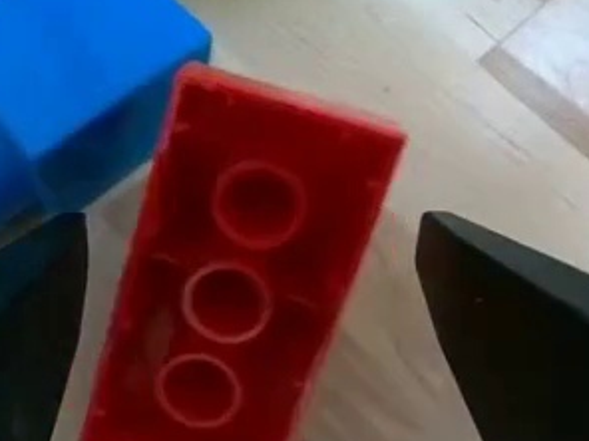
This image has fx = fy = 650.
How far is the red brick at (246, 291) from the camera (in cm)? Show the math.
Real size ≈ 3.1 cm
Opposite edges: (129, 254), (338, 320)
Size in pixels = sqrt((338 - 129)^2 + (320 - 254)^2) = 219 px
Distance from the camera = focal length * real size / size in pixels = 650 * 3.1 / 219 = 9.2 cm
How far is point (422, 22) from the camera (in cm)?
15.6
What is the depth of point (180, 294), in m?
0.097
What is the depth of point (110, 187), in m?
0.130
